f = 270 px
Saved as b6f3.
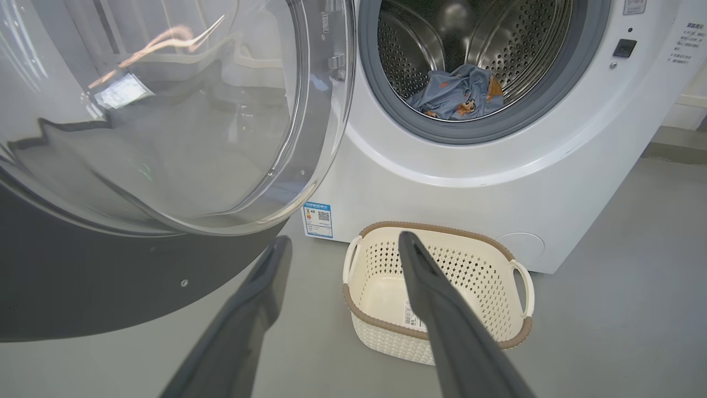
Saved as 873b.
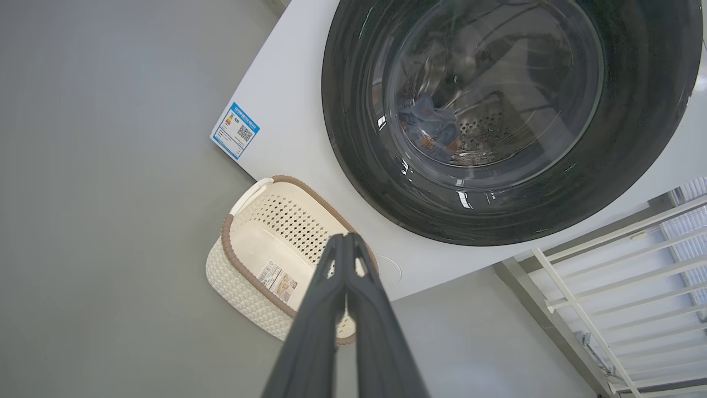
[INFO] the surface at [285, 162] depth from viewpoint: 21.5 inches
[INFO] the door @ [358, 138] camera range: 17.4 inches
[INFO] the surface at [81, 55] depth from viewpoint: 19.0 inches
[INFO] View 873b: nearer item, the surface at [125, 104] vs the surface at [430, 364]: the surface at [125, 104]
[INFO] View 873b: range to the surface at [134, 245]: 15.8 inches
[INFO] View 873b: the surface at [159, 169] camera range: 19.0 inches
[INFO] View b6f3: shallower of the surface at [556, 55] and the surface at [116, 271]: the surface at [116, 271]
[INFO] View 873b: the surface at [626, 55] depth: 11.7 inches
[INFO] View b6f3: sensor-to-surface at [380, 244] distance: 22.0 inches
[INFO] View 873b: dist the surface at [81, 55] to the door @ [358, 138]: 21.4 inches
